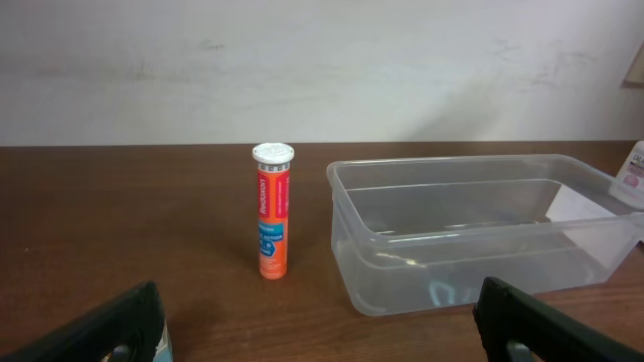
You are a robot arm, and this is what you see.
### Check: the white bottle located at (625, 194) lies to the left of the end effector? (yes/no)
no

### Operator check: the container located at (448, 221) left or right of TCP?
Looks like right.

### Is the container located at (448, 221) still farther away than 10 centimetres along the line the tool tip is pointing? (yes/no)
yes

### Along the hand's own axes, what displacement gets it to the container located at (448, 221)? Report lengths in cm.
Measured from the fingertips in the gripper frame, the container located at (448, 221) lies 16.0 centimetres right, 15.6 centimetres down and 28.1 centimetres forward.

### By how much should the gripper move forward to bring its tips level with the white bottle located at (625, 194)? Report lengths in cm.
23.4 centimetres or so.

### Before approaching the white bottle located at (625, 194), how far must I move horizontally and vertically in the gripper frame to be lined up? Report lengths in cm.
The gripper should go 32.3 centimetres right and 9.2 centimetres down.

